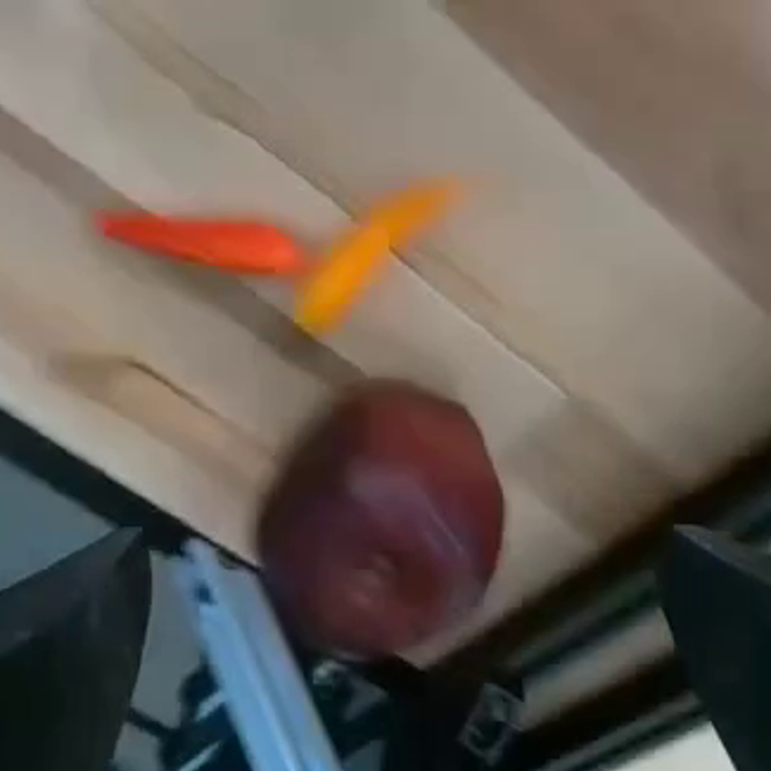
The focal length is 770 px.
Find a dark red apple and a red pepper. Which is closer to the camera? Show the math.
Dark red apple: pixel (383, 518), depth ~ 18.0 cm
Red pepper: pixel (233, 245), depth ~ 20.6 cm
Compare the depths: 18.0 < 20.6
Closer: dark red apple
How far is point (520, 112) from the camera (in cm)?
18.4
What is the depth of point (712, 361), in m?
0.214
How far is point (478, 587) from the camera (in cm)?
19.5
